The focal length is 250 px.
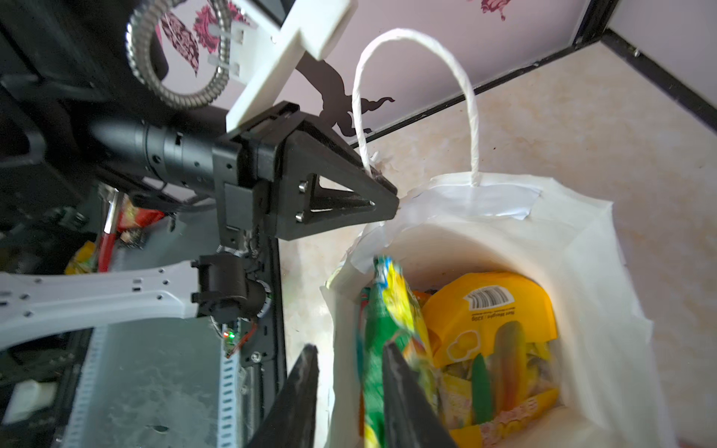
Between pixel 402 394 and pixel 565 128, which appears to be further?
pixel 565 128

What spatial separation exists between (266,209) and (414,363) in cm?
14.2

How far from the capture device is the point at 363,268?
224 millimetres

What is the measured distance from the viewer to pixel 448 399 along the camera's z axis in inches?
9.31

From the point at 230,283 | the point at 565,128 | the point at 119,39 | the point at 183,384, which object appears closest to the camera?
the point at 119,39

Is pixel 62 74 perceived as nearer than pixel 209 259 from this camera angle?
Yes

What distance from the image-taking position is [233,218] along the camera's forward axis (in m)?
0.139

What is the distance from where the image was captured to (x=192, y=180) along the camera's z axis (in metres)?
0.160

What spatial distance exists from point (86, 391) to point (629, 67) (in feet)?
3.964

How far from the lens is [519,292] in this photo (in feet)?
0.812

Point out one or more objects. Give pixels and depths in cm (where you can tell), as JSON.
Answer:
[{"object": "yellow packet", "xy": [446, 317], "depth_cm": 24.3}, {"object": "cord handle", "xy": [471, 117]}]

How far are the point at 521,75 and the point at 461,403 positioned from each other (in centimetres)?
55.8

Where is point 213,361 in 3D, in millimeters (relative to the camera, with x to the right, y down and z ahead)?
(-251, 251, 464)

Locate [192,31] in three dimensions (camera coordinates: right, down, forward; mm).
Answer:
(-246, -269, 393)

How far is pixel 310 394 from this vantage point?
0.266 ft

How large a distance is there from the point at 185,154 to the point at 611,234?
0.247m

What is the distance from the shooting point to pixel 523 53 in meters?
0.543

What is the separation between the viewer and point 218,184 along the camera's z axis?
130 millimetres
